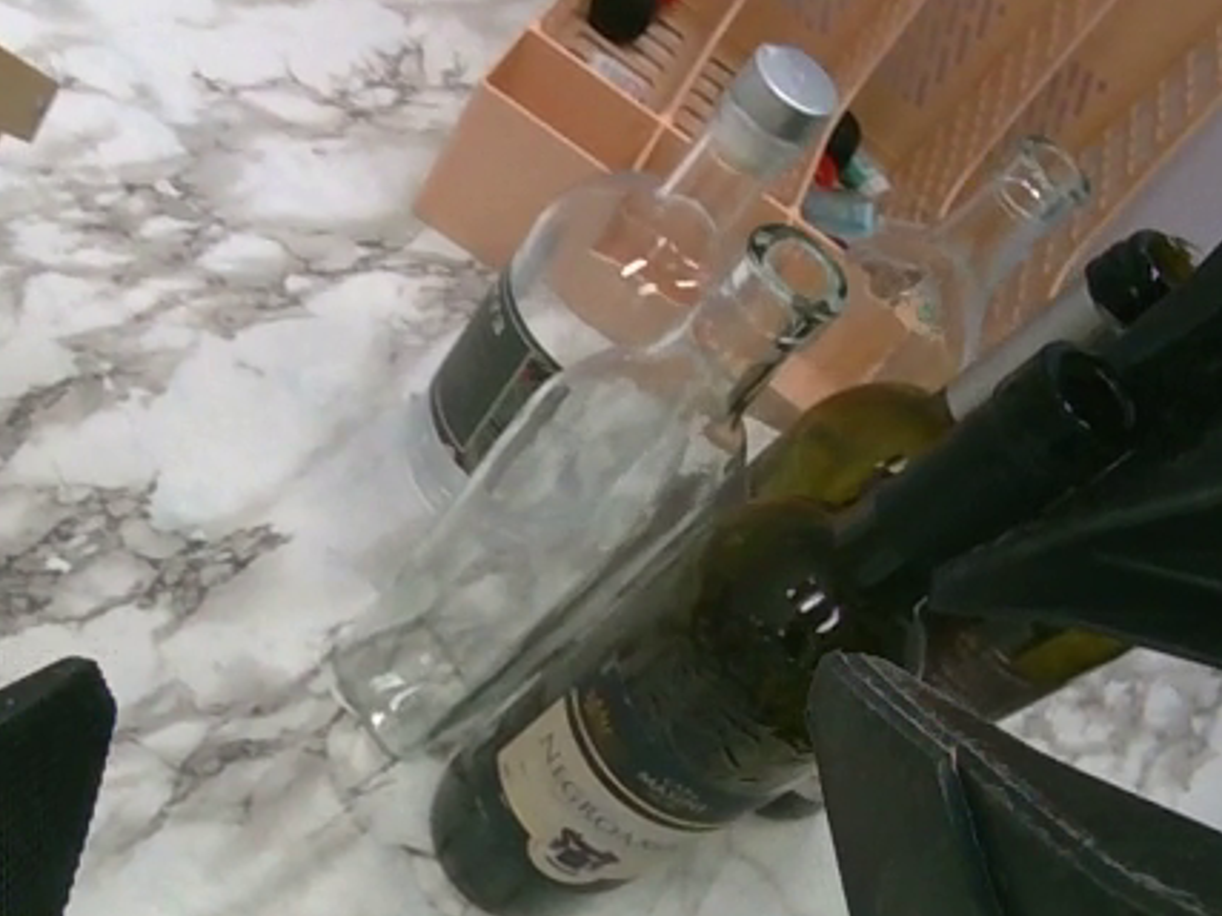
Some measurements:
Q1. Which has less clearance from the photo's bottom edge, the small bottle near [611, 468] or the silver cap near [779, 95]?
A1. The small bottle

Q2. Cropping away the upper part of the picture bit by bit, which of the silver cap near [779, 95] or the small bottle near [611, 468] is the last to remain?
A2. The small bottle

